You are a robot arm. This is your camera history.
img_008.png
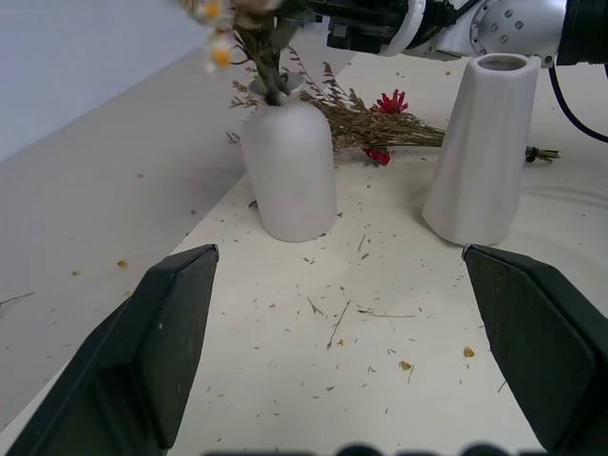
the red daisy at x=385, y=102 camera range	15.5 inches
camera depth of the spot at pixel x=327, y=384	9.4 inches
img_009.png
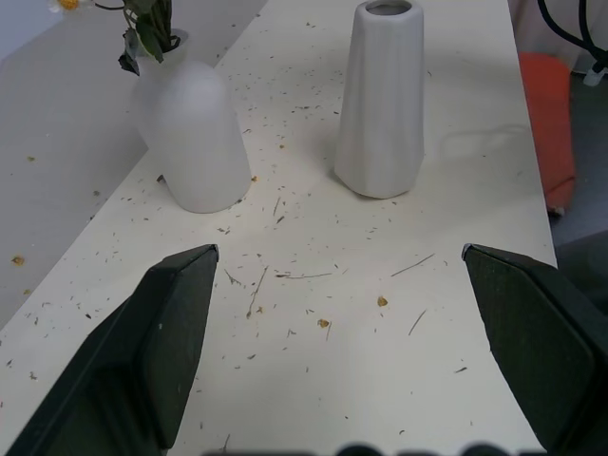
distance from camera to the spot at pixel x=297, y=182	13.3 inches
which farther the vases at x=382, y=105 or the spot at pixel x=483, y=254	The vases at x=382, y=105
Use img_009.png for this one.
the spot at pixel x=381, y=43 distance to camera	9.1 inches
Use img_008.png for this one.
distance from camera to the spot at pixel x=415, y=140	15.6 inches
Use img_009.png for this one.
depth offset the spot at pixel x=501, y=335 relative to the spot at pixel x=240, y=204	-9.4 inches
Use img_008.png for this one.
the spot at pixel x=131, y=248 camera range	14.2 inches
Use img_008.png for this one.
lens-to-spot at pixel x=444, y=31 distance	11.2 inches
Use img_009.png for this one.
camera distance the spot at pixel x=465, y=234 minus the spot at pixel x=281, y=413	2.8 inches
